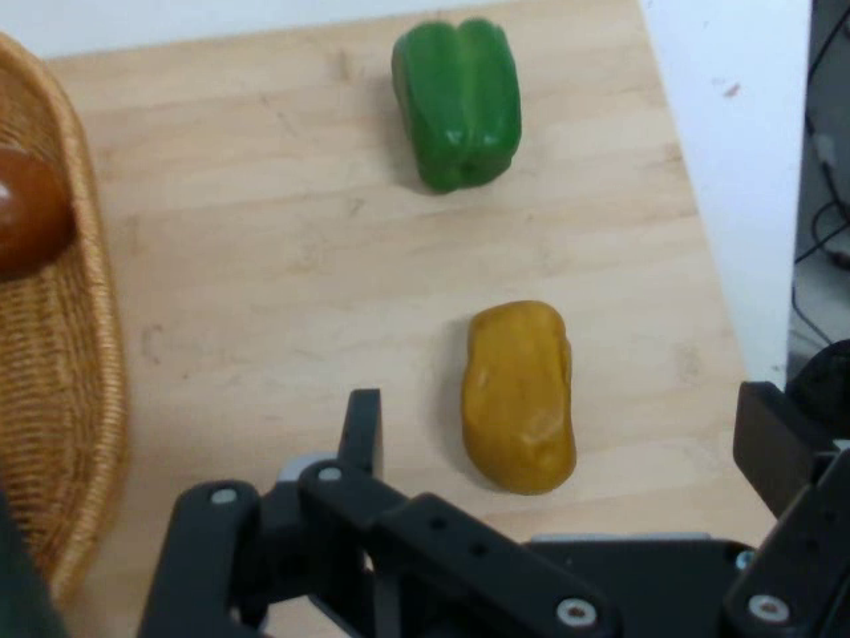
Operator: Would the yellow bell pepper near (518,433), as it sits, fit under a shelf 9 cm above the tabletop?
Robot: yes
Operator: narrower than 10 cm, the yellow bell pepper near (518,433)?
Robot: yes
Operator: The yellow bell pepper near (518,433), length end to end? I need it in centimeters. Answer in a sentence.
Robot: It's about 8.9 cm long.
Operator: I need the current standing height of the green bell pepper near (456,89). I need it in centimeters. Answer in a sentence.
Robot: It stands 6.4 cm high.
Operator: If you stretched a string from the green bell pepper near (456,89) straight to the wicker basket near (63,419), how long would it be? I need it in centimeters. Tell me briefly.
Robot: Around 26.1 cm, point to point.
